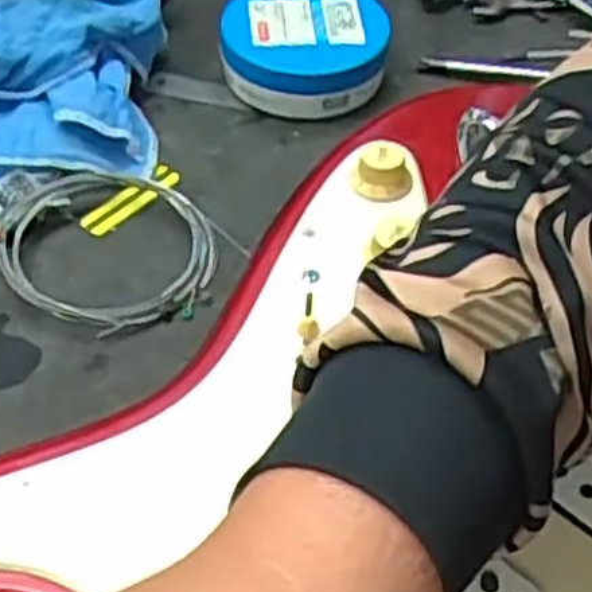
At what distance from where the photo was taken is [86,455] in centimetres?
31.5

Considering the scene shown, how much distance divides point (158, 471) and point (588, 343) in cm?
13.8

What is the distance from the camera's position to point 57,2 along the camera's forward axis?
0.497m

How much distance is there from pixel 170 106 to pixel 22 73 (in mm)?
76

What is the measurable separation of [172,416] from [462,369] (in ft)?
0.415

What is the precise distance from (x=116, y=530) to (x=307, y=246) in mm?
133

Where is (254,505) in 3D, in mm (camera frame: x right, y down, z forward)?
(-9, 45, 216)

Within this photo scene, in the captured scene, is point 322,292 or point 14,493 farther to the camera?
point 322,292

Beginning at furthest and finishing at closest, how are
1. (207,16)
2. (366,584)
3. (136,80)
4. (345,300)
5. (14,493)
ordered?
(207,16) > (136,80) > (345,300) > (14,493) > (366,584)

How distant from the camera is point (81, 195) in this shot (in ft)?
1.493

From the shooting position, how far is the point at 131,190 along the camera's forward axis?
45.8 cm

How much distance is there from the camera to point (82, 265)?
1.430 ft

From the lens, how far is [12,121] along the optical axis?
47.4 centimetres

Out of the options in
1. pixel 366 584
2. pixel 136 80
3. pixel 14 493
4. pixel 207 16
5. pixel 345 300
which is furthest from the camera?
pixel 207 16

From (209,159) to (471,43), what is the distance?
181 mm

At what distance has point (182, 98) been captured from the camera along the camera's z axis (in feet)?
1.723

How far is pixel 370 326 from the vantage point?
0.241 m

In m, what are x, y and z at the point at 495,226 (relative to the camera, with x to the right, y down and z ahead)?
(0.052, -0.018, 0.265)

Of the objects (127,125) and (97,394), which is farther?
(127,125)

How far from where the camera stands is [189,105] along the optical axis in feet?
1.716

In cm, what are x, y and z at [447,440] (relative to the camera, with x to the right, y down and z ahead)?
(3.5, 3.4, 23.1)

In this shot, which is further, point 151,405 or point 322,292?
point 322,292
